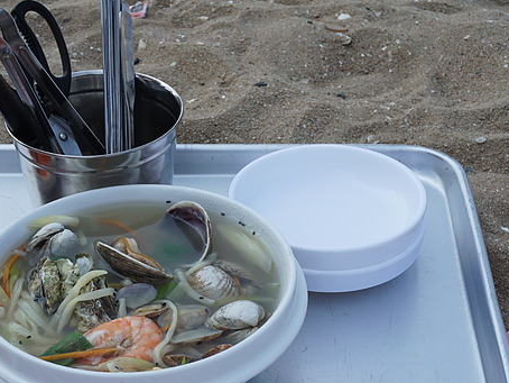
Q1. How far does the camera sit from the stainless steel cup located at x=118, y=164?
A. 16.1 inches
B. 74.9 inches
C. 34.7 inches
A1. C

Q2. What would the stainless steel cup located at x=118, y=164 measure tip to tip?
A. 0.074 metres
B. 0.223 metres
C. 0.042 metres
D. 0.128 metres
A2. D

